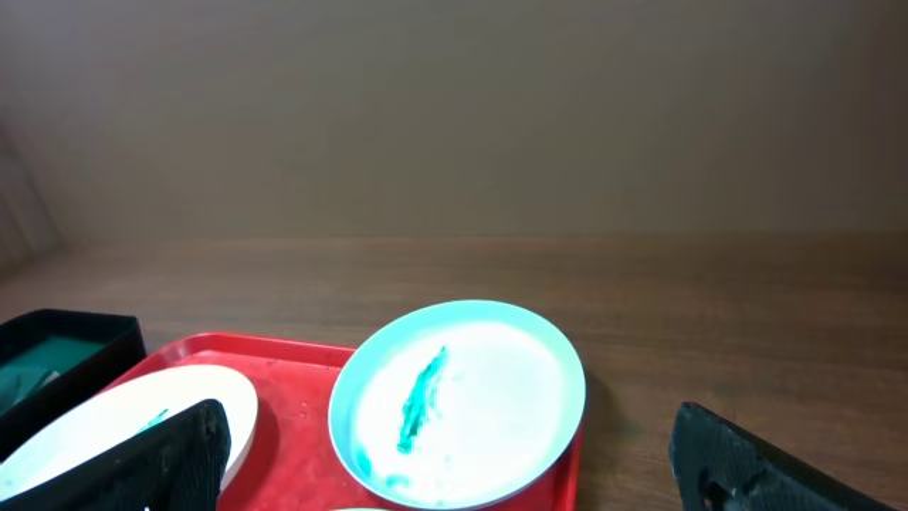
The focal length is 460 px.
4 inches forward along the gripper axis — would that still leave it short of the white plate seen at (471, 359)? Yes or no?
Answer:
Yes.
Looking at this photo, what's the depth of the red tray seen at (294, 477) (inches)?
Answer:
Estimated at 12.3 inches.
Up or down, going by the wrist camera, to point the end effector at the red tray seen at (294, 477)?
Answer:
The answer is down.
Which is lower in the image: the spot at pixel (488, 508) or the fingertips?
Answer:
In the image, the spot at pixel (488, 508) appears lower than the fingertips.
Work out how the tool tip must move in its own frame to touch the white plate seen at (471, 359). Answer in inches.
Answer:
It's 0.6 inches to the right, 6.4 inches down and 9.1 inches forward in the gripper's frame.
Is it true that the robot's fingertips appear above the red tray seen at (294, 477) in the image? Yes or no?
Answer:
Yes.
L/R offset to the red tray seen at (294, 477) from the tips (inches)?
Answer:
From here, 4.2 inches to the left.
